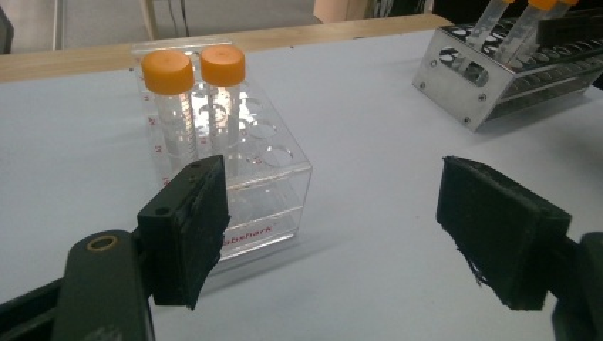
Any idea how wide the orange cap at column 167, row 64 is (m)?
Around 0.020 m, I'd say.
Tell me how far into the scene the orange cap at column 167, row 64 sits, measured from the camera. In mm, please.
132 mm from the camera.
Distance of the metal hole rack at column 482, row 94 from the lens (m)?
Around 0.316 m.
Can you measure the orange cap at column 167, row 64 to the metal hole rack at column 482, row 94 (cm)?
Close to 30.8 cm.
